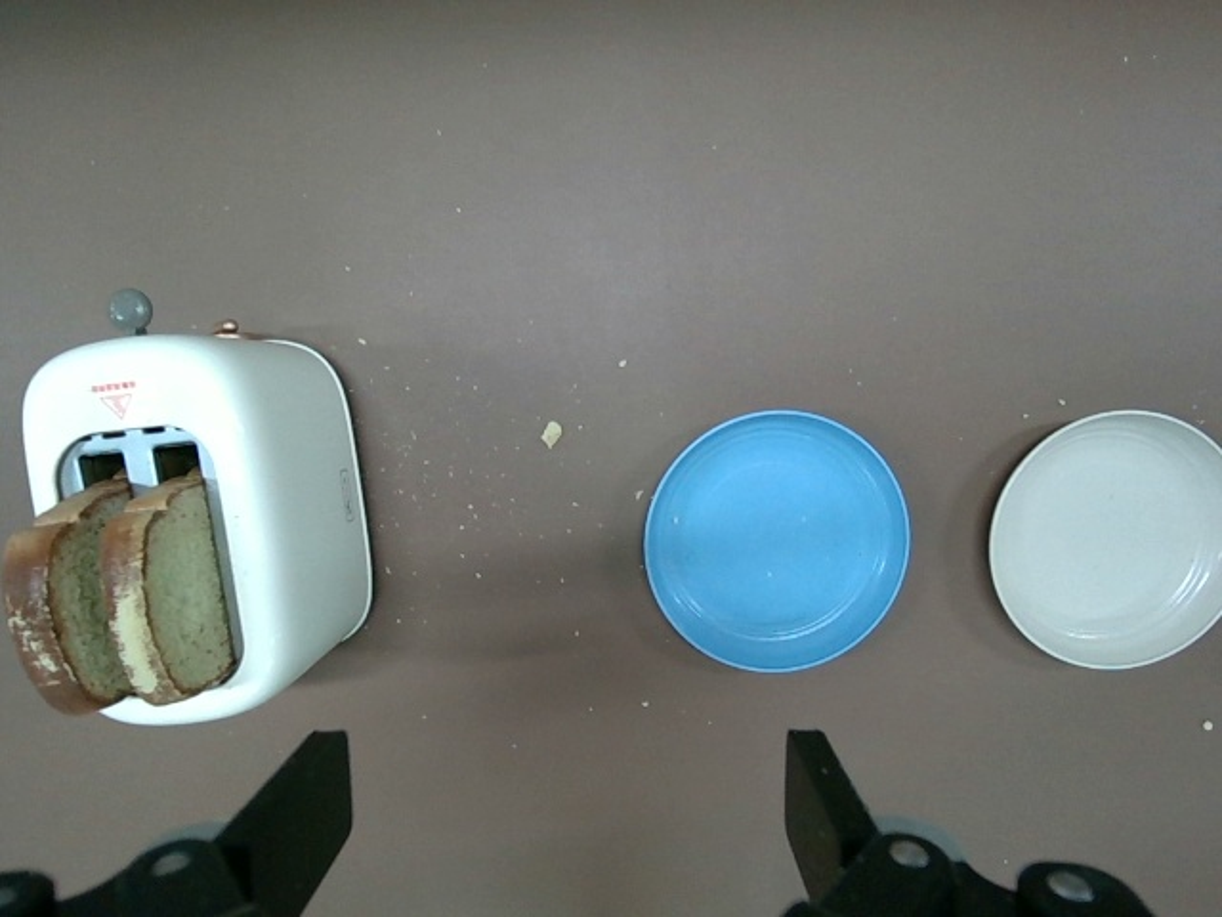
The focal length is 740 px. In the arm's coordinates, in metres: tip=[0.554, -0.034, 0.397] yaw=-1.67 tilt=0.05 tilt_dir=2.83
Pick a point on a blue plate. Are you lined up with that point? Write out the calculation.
Blue plate: pixel (778, 514)
Where the gripper would land: (609, 477)
Gap right in the image ≈ 0.128 m
Gap up in the image ≈ -0.030 m
Image right, in the arm's axes = (cos(yaw), sin(yaw)) = (cos(-1.67), sin(-1.67)) = (-0.099, -0.995)
Image up, in the arm's axes = (-sin(yaw), cos(yaw)) = (0.995, -0.099)
Move = gap right × image right + gap up × image up = 0.128 × (-0.099, -0.995) + (-0.030) × (0.995, -0.099) = (-0.043, -0.124) m
Target = tip + move = (0.554, -0.034) + (-0.043, -0.124) = (0.511, -0.158) m
Distance to move = √((-0.043)² + (-0.124)²) = 0.131 m
Lined up (within 0.02 m)? 0.131 ≥ 0.02, so no
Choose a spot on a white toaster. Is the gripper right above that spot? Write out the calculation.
White toaster: pixel (243, 409)
Where the gripper would land: (609, 477)
Gap right in the image ≈ -0.197 m
Gap up in the image ≈ 0.065 m
Image right, in the arm's axes = (cos(yaw), sin(yaw)) = (cos(-1.67), sin(-1.67)) = (-0.099, -0.995)
Image up, in the arm's axes = (-sin(yaw), cos(yaw)) = (0.995, -0.099)
Move = gap right × image right + gap up × image up = -0.197 × (-0.099, -0.995) + 0.065 × (0.995, -0.099) = (0.084, 0.190) m
Target = tip + move = (0.554, -0.034) + (0.084, 0.190) = (0.638, 0.156) m
Distance to move = √(0.084² + 0.190²) = 0.208 m
Lined up (within 0.02 m)? 0.208 ≥ 0.02, so no
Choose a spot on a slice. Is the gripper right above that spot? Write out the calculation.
Slice: pixel (52, 581)
Where the gripper would land: (609, 477)
Gap right in the image ≈ -0.255 m
Gap up in the image ≈ -0.010 m
Image right, in the arm's axes = (cos(yaw), sin(yaw)) = (cos(-1.67), sin(-1.67)) = (-0.099, -0.995)
Image up, in the arm's axes = (-sin(yaw), cos(yaw)) = (0.995, -0.099)
Move = gap right × image right + gap up × image up = -0.255 × (-0.099, -0.995) + (-0.010) × (0.995, -0.099) = (0.015, 0.255) m
Target = tip + move = (0.554, -0.034) + (0.015, 0.255) = (0.569, 0.221) m
Distance to move = √(0.015² + 0.255²) = 0.255 m
Lined up (within 0.02 m)? 0.255 ≥ 0.02, so no
